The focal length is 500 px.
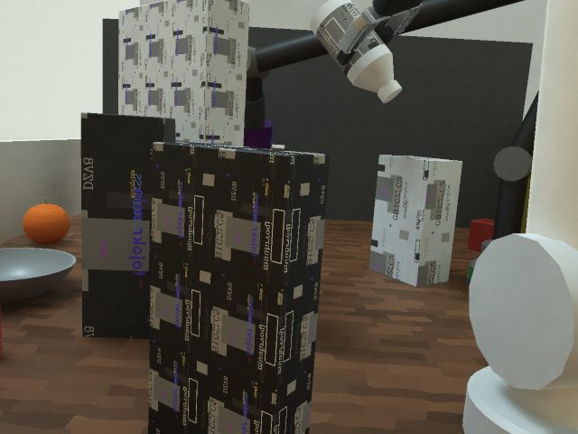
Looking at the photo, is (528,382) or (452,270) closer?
(528,382)

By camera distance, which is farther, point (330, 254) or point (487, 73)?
point (487, 73)

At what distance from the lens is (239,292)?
25.6 centimetres

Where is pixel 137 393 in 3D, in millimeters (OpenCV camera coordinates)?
(-111, 129, 368)

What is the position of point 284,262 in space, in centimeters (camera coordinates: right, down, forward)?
(-0.2, 2.2, 24.0)

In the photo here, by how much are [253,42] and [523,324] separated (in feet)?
3.118

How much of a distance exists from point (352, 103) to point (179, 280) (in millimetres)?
909

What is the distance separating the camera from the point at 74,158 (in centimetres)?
112.5

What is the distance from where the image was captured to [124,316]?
457mm

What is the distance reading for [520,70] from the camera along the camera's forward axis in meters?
1.094

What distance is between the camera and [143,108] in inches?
23.46

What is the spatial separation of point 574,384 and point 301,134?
0.907 metres

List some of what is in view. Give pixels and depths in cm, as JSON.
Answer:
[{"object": "box", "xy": [117, 221], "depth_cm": 44.1}, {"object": "bottle", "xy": [365, 60], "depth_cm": 63.6}]

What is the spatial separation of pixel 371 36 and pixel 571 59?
1.277 ft

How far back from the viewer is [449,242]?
69.6 centimetres

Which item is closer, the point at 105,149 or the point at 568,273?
the point at 568,273

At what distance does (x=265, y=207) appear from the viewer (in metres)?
0.241

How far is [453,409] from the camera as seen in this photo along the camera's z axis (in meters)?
0.374
